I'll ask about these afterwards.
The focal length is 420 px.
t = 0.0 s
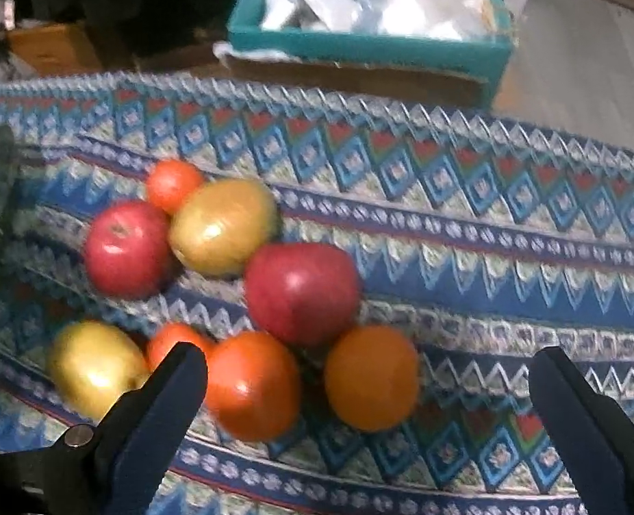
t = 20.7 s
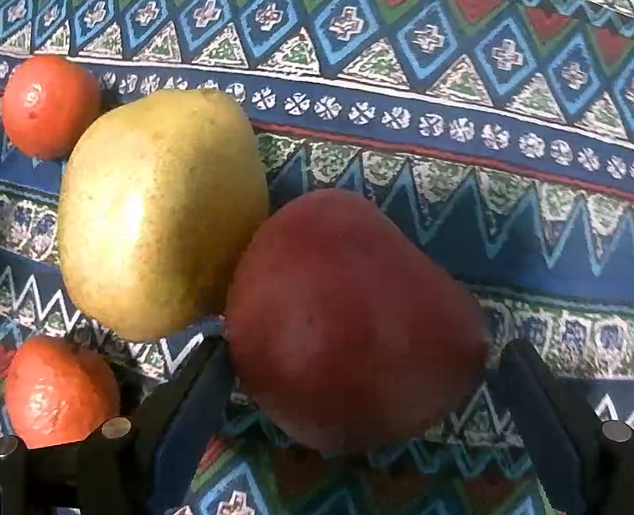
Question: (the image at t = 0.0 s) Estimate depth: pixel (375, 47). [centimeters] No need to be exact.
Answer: around 44 centimetres

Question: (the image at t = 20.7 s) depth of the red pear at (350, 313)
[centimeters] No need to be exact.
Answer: around 8 centimetres

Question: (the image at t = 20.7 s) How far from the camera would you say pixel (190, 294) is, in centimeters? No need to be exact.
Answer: around 11 centimetres

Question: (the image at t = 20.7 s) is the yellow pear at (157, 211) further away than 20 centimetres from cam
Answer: no

